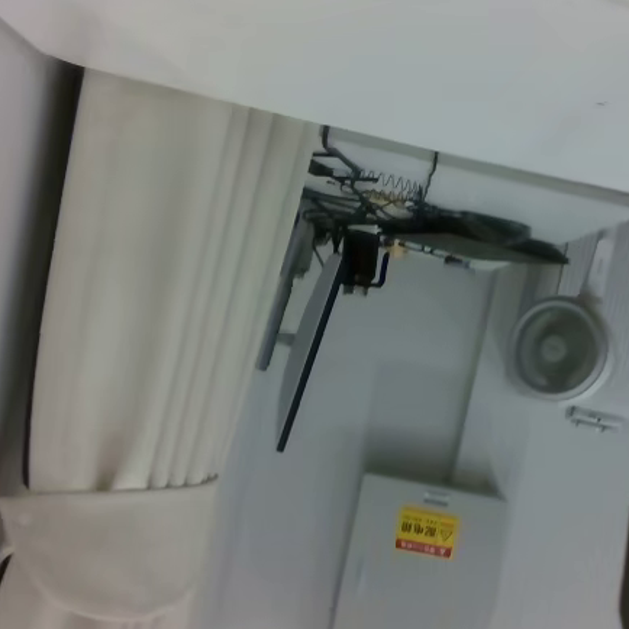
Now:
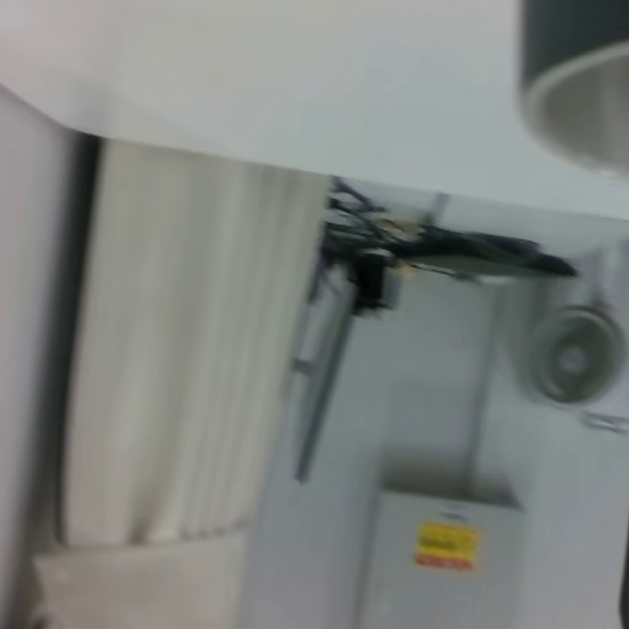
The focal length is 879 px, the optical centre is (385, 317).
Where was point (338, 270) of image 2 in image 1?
[327, 244]
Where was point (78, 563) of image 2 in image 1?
[42, 506]
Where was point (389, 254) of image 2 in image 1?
[378, 231]
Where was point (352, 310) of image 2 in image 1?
[341, 286]
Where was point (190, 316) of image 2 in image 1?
[167, 261]
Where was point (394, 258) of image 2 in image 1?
[383, 235]
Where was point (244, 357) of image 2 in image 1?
[221, 307]
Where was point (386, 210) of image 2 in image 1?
[376, 180]
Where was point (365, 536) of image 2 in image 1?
[345, 519]
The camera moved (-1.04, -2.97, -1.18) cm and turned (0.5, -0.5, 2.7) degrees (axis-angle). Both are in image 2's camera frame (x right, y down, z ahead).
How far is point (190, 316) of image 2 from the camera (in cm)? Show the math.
Match in image 1: (167, 261)
Lens distortion: small
With the camera's turn undone = (167, 261) rotated by (-0.5, 0.5, -2.7) degrees = (173, 279)
Disparity in y = 279 - 316 = -37 px
Pixels from centre = 279 - 317 = -38 px
Depth = (focal length · move down - pixels from centre · move ahead) / disparity = (879 · (-2.97) - (-38) · (-1.18)) / (-37) = (-2610.63 - 44.84) / (-37) = -2655.47 / (-37) = 71.8 cm
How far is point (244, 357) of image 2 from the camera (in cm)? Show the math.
Match in image 1: (221, 307)
Lens distortion: small
With the camera's turn undone = (221, 307) rotated by (-0.5, 0.5, -2.7) degrees = (229, 322)
Disparity in y = 322 - 357 = -35 px
Pixels from centre = 322 - 317 = 5 px
Depth = (focal length · move down - pixels from centre · move ahead) / disparity = (879 · (-2.97) - 5 · (-1.18)) / (-35) = (-2610.63 - (-5.9)) / (-35) = -2604.73 / (-35) = 74.4 cm
